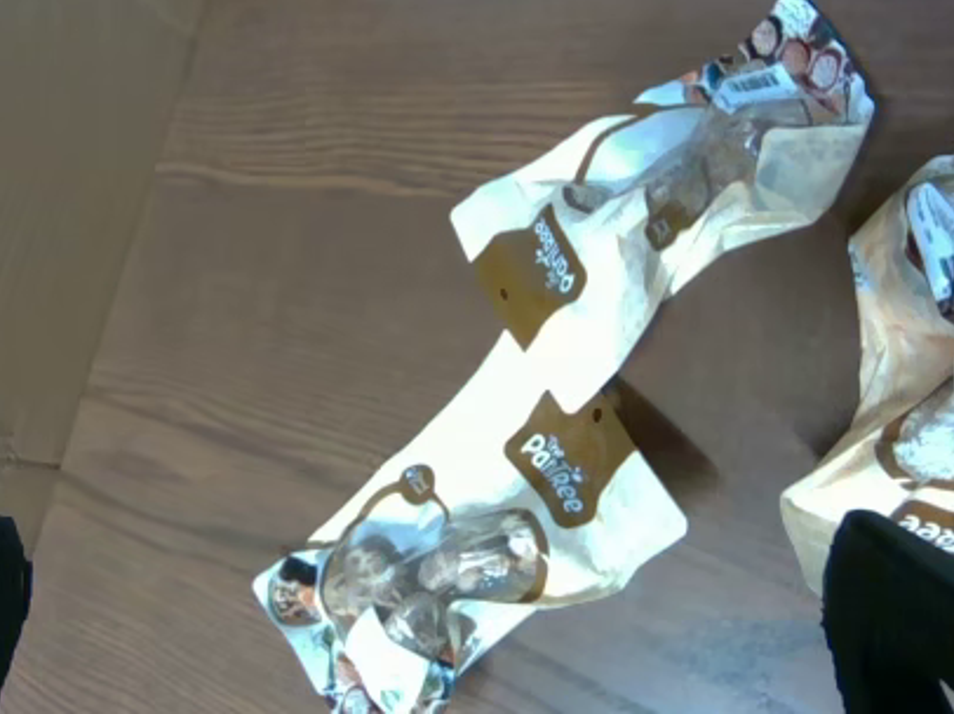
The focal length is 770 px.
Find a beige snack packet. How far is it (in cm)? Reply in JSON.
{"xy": [706, 172], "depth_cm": 38.5}
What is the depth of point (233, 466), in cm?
52.3
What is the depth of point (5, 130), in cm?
55.1
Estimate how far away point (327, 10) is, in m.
0.605
